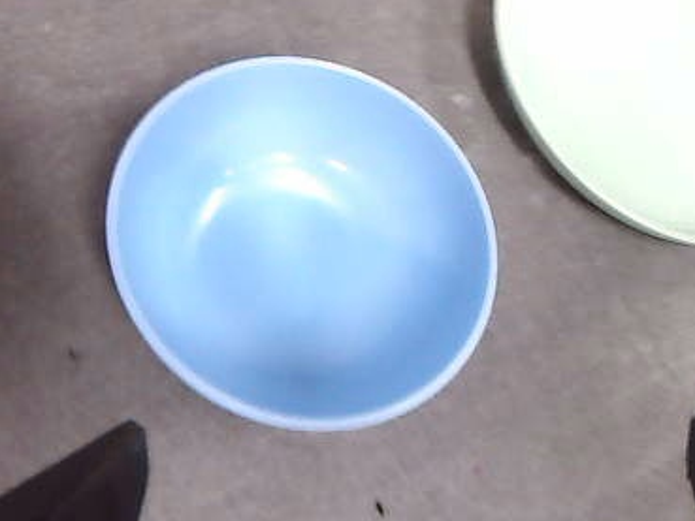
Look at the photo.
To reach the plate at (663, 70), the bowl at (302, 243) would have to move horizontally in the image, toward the right.
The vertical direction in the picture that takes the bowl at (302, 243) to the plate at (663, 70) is up.
